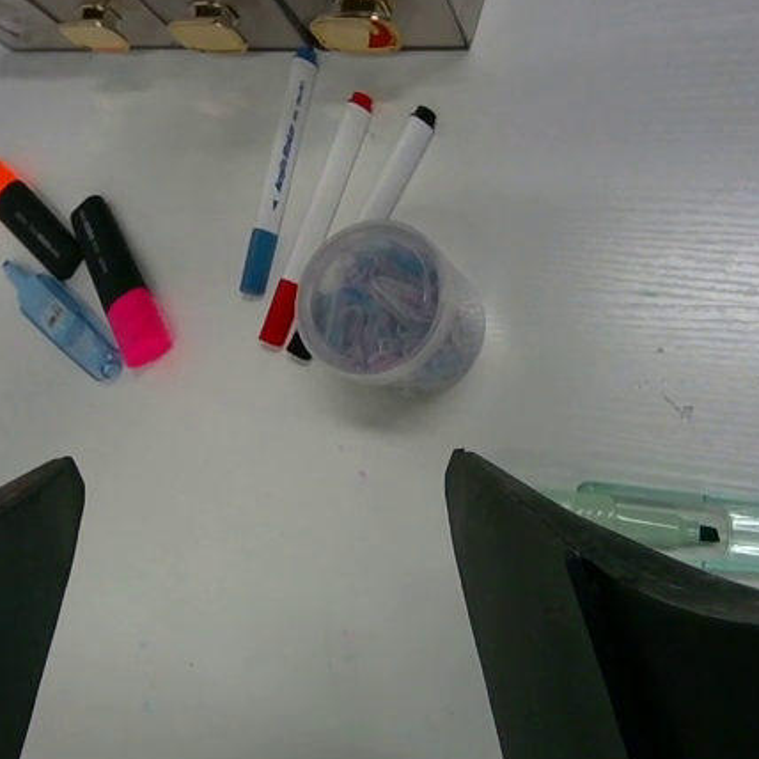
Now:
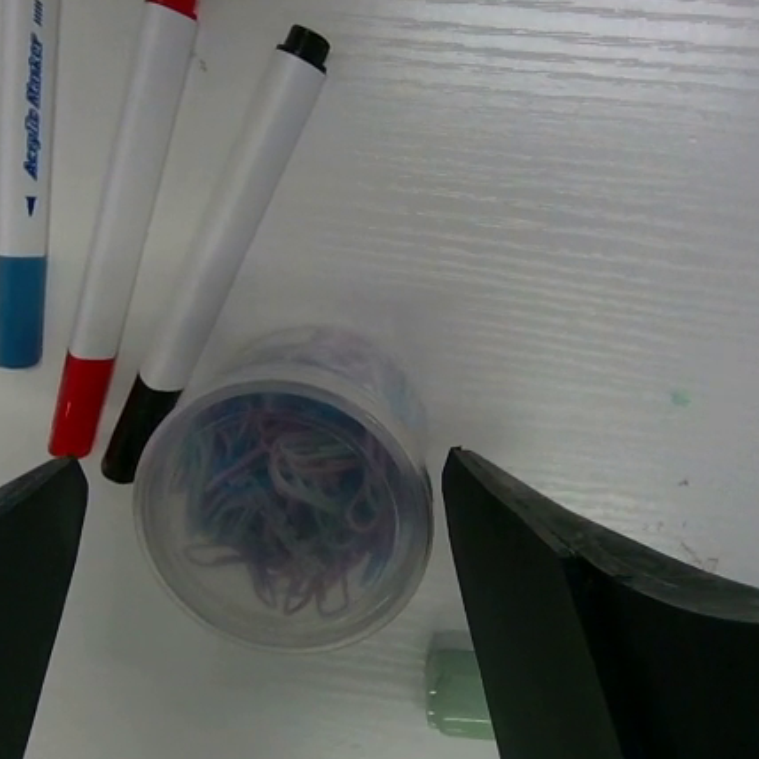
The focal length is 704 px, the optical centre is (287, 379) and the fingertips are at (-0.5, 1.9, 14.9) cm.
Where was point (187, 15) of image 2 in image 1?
[366, 109]
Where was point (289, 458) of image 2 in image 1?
[384, 286]
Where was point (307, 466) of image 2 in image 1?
[394, 294]
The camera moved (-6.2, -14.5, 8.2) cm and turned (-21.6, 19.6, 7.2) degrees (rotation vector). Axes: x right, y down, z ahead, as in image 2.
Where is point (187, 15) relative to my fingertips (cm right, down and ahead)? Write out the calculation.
In image 1: (366, 109)
Lens distortion: small
Without the rotation = (366, 109) rotated by (21.6, -19.6, -7.2) degrees = (40, -281)
Parallax in y = -281 - 15 = -296 px
Pixels from centre = -281 - 379 = -660 px
Depth = (focal length * move down - pixels from centre * move ahead) / parallax = (704 * (-14.5) - (-660) * 8.2) / (-296) = (-10208 - (-5412)) / (-296) = -4796 / (-296) = 16.2 cm
Right of the camera = (x - centre x) * depth / focal length = (187 - 287) * 16.2 / 704 = -2.3 cm
Down from the camera = (y - centre y) * depth / focal length = (15 - 379) * 16.2 / 704 = -8.4 cm
From the fingertips = (right, down, depth) - fingertips = (-2.3, -8.4, 16.2) - (-0.5, 1.9, 14.9) = (-1.8, -10.3, 1.3) cm
Between the fingers? no
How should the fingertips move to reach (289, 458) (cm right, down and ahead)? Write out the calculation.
In image 1: (384, 286)
Lens distortion: small
Without the rotation = (384, 286) rotated by (21.6, -19.6, -7.2) degrees = (101, -17)
Parallax in y = -17 - 458 = -475 px
Pixels from centre = -17 - 379 = -396 px
Depth = (focal length * move down - pixels from centre * move ahead) / parallax = (704 * (-14.5) - (-396) * 8.2) / (-475) = (-10208 - (-3247.2)) / (-475) = -6960.8 / (-475) = 14.7 cm
Right of the camera = (x - centre x) * depth / focal length = (289 - 287) * 14.7 / 704 = 0.0 cm
Down from the camera = (y - centre y) * depth / focal length = (458 - 379) * 14.7 / 704 = 1.6 cm
From the fingertips = (right, down, depth) - fingertips = (0.0, 1.6, 14.7) - (-0.5, 1.9, 14.9) = (0.5, -0.3, -0.2) cm
Between the fingers? yes
